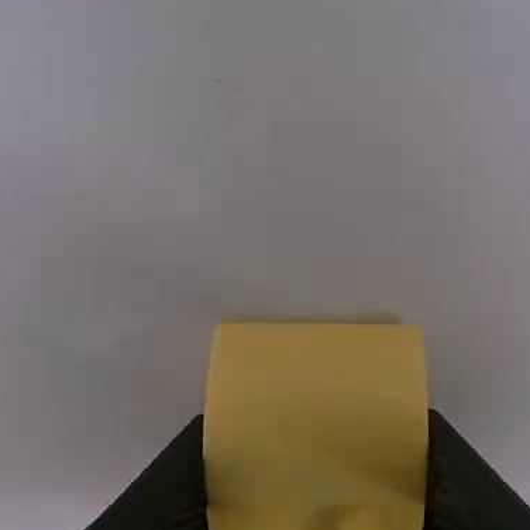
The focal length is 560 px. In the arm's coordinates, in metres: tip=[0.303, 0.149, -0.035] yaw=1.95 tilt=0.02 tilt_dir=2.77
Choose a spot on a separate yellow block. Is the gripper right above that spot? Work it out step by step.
Separate yellow block: pixel (315, 416)
Going straight down, the gripper lands at: (317, 443)
Gap right in the image ≈ -0.001 m
Gap up in the image ≈ 0.014 m
Image right, in the arm's axes = (cos(yaw), sin(yaw)) = (cos(1.95), sin(1.95)) = (-0.370, 0.929)
Image up, in the arm's axes = (-sin(yaw), cos(yaw)) = (-0.929, -0.370)
Move = gap right × image right + gap up × image up = -0.001 × (-0.370, 0.929) + 0.014 × (-0.929, -0.370) = (-0.013, -0.006) m
New position = tip + move = (0.303, 0.149) + (-0.013, -0.006) = (0.290, 0.143) m
Length of the move = √((-0.013)² + (-0.006)²) = 0.014 m
Lined up (within 0.02 m)? 0.014 < 0.02, so yes
